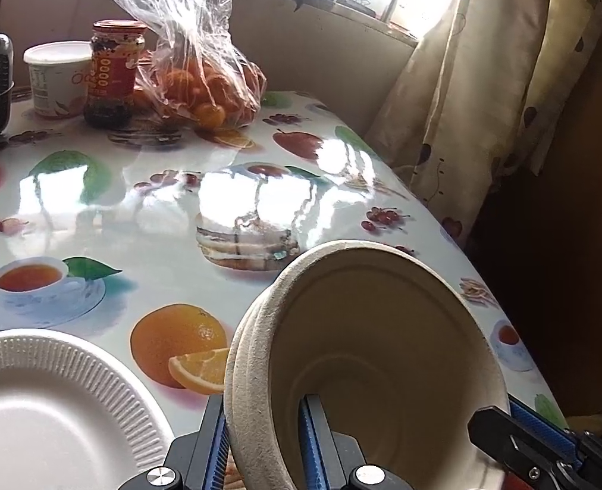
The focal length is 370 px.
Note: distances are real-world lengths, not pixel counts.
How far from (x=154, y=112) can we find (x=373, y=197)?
0.997ft

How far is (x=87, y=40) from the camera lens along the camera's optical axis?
51.2 centimetres

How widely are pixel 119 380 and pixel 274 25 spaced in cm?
68.6

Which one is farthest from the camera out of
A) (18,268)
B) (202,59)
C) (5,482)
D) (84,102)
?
(202,59)

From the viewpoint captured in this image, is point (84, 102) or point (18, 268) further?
point (84, 102)

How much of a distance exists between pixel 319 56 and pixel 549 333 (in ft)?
2.968

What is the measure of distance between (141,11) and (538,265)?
1.063 metres

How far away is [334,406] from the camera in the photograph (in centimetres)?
15.3

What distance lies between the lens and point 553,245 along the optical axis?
2.788 ft

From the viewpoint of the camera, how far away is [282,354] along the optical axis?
5.44 inches

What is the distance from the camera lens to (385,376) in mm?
165

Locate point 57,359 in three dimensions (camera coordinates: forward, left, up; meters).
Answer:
(0.154, 0.128, -0.056)

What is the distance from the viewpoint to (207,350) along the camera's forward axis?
0.734ft

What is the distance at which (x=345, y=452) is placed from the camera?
82 mm

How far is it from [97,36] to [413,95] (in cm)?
63.9

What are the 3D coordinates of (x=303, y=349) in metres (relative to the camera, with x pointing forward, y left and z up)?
(0.148, -0.001, -0.043)

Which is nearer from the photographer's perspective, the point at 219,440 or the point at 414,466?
the point at 219,440

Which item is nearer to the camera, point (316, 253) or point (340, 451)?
point (340, 451)

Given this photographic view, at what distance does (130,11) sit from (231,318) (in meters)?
0.428

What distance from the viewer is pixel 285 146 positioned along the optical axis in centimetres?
50.1

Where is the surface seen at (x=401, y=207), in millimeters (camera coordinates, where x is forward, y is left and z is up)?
(471, -133, 52)

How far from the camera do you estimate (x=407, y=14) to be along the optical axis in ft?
2.425

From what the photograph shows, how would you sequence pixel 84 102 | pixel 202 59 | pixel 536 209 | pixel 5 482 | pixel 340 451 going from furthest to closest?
pixel 536 209
pixel 202 59
pixel 84 102
pixel 5 482
pixel 340 451
